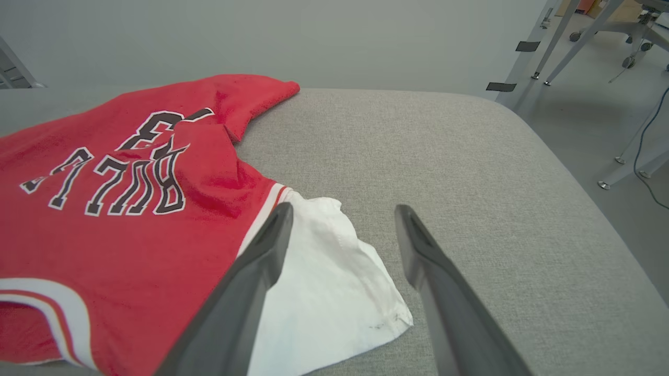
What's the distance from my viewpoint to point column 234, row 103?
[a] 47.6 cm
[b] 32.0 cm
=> b
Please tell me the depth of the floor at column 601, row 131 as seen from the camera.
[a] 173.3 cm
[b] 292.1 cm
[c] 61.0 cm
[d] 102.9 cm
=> d
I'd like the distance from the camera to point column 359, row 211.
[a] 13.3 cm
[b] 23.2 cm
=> b
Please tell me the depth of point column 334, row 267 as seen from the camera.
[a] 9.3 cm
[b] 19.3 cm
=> b
